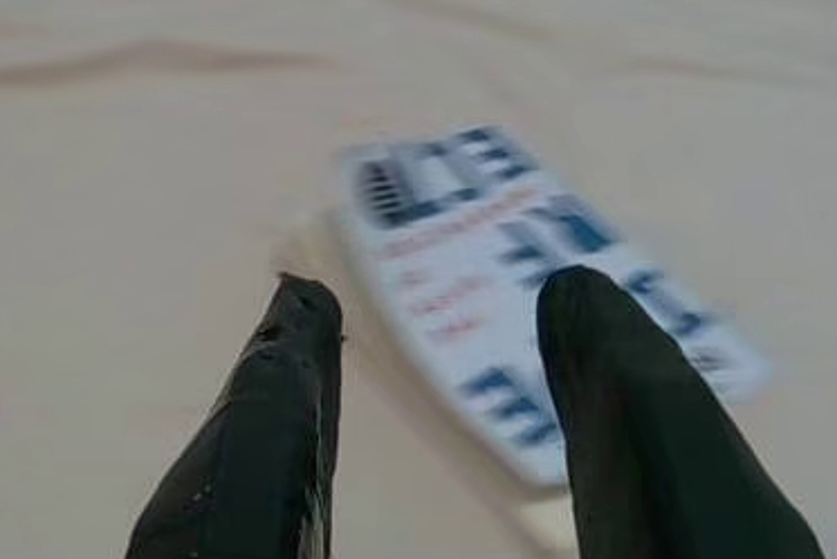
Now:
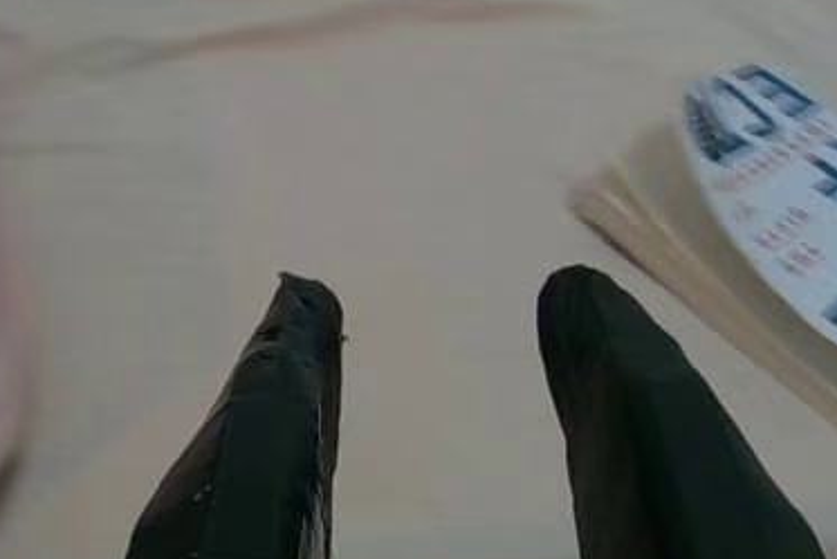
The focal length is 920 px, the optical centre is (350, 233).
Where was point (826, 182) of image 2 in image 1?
[508, 251]
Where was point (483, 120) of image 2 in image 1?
[211, 170]
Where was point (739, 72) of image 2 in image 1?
[462, 134]
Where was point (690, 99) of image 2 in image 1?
[369, 166]
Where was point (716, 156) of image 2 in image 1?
[395, 221]
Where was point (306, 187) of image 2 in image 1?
[22, 232]
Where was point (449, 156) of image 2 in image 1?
[169, 206]
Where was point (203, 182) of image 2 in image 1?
out of view
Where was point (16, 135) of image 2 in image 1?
out of view
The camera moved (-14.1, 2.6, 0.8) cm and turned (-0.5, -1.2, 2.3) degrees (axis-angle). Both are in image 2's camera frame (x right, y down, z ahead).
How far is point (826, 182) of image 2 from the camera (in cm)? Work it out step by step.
Match in image 1: (508, 251)
Lens distortion: small
Corrected for the turn = (508, 251) rotated by (0.5, 1.2, -2.3) degrees = (528, 236)
Shift in x = 528 - 826 = -298 px
Pixels from centre = 528 - 350 = 178 px
Depth = (focal length · move right - pixels from centre · move ahead) / shift = (920 · (-14.1) - 178 · 0.8) / (-298) = (-12972 - 142.4) / (-298) = -13114.4 / (-298) = 44.0 cm
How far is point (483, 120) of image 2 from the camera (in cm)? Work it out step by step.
Match in image 1: (211, 170)
Lens distortion: small
Corrected for the turn = (211, 170) rotated by (0.5, 1.2, -2.3) degrees = (228, 167)
Shift in x = 228 - 483 = -255 px
Pixels from centre = 228 - 350 = -122 px
Depth = (focal length · move right - pixels from centre · move ahead) / shift = (920 · (-14.1) - (-122) · 0.8) / (-255) = (-12972 - (-97.6)) / (-255) = -12874.4 / (-255) = 50.5 cm
